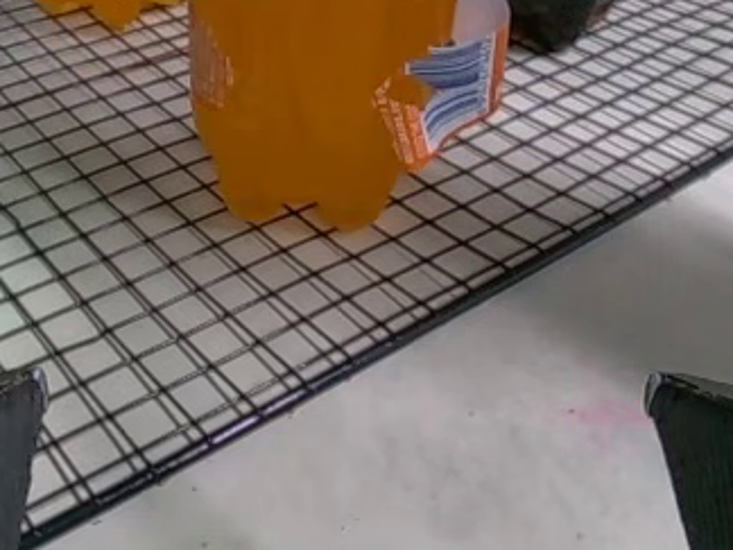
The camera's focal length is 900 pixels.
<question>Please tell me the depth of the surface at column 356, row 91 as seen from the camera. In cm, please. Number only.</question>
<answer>19.9</answer>
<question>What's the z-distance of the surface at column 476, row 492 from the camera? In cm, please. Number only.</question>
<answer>17.1</answer>
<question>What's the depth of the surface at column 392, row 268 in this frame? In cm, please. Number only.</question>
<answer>22.4</answer>
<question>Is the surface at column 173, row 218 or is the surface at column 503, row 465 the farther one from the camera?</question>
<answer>surface at column 173, row 218</answer>
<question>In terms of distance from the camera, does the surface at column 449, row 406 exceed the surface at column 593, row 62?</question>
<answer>no</answer>
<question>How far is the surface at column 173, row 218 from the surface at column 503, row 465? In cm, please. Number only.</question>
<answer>11.1</answer>
